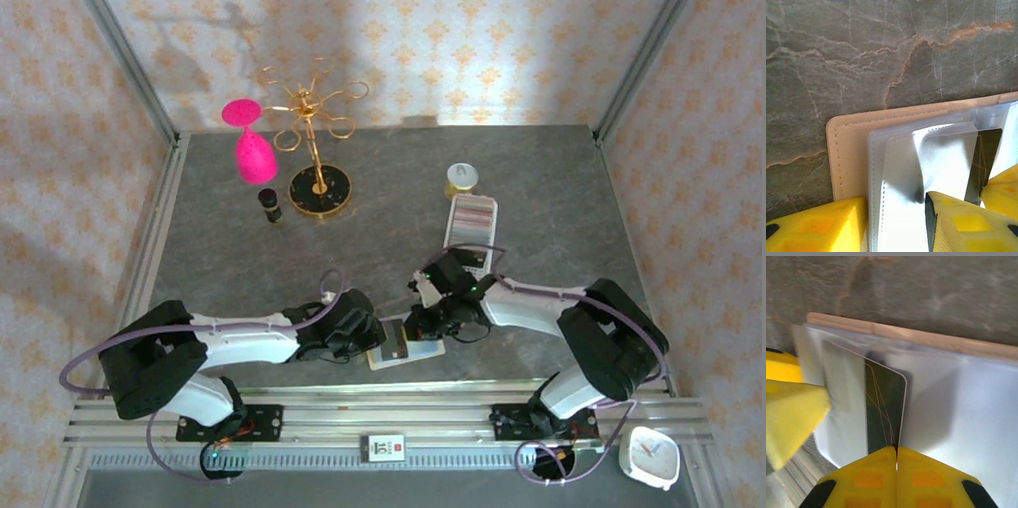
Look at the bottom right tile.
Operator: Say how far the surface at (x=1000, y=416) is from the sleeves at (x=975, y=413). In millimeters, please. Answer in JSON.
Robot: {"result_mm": 8}
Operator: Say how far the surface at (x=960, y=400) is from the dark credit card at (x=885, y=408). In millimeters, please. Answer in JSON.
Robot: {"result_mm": 34}
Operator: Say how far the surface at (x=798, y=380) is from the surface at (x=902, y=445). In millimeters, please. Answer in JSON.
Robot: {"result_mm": 85}
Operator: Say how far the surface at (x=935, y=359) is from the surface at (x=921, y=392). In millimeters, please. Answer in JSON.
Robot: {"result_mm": 14}
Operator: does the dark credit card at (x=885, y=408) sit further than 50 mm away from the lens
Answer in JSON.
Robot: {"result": true}
